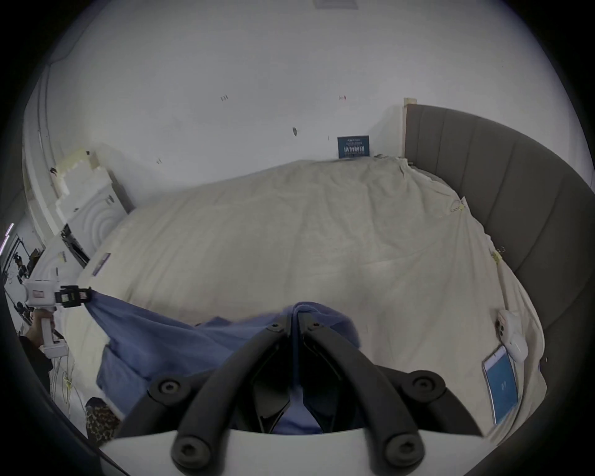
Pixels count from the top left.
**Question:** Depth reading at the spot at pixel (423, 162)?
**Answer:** It's 57.3 centimetres away.

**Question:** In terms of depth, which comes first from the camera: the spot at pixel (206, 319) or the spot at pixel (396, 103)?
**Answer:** The spot at pixel (206, 319) is the nearer one.

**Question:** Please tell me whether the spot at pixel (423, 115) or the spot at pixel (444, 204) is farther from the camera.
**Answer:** The spot at pixel (423, 115) is further.

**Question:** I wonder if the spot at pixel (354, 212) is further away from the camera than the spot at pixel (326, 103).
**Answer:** No

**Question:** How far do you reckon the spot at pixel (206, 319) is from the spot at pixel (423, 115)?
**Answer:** Around 99.7 centimetres.

